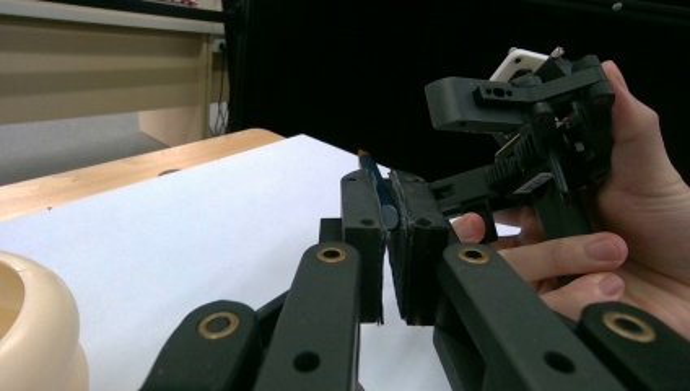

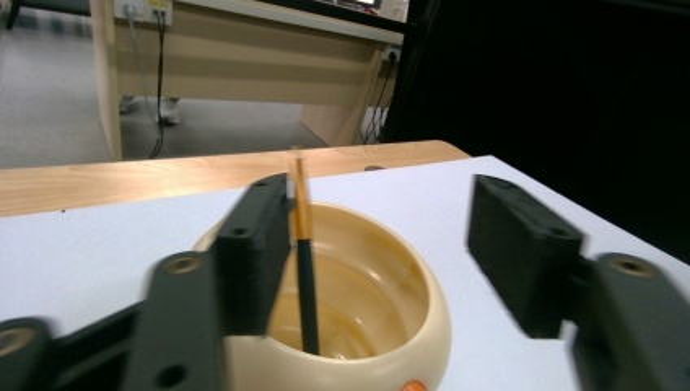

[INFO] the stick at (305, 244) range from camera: 14.6 centimeters.
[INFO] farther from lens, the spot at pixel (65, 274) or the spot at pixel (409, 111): The spot at pixel (409, 111).
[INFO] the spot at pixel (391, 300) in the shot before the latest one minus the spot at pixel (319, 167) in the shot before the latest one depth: -21.1 centimeters.
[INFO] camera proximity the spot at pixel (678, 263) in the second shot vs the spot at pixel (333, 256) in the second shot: The spot at pixel (333, 256) in the second shot.
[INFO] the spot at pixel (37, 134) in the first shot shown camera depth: 185.0 centimeters.
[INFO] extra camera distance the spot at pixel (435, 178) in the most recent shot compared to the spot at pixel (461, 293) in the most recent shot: 18.0 centimeters.
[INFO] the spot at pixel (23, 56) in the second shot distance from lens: 223.5 centimeters.
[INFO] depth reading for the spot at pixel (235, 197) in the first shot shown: 39.9 centimeters.
